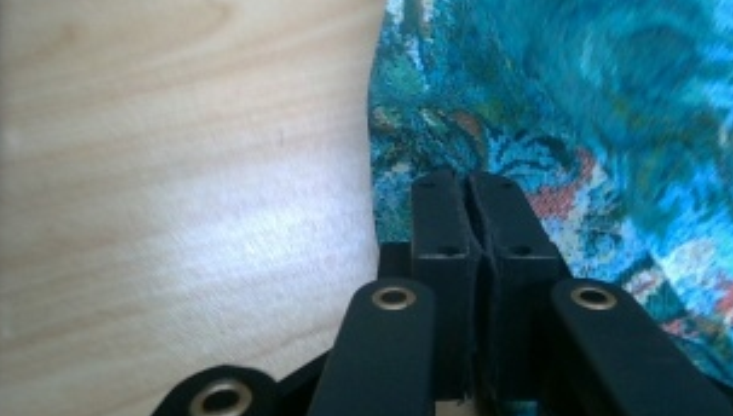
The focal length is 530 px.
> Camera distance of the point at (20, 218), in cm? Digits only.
12.9
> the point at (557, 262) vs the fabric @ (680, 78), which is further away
fabric @ (680, 78)
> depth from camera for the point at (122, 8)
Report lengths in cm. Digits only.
15.4
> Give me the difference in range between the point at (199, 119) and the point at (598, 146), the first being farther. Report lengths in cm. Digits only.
2.4
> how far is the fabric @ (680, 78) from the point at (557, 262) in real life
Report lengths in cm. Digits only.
8.7
